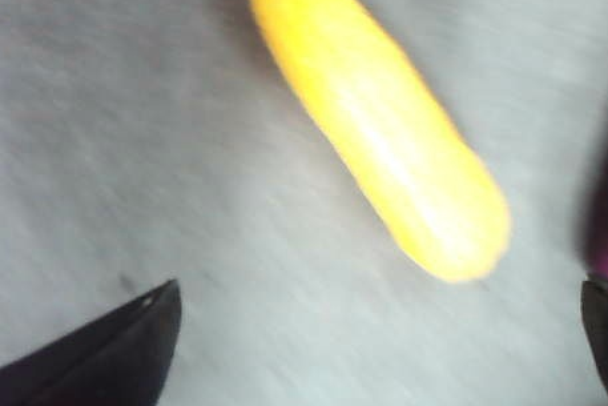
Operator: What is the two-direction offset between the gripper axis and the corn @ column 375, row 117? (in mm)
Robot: 2 mm left, 17 mm up
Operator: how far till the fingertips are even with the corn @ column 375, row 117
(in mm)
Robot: 88 mm
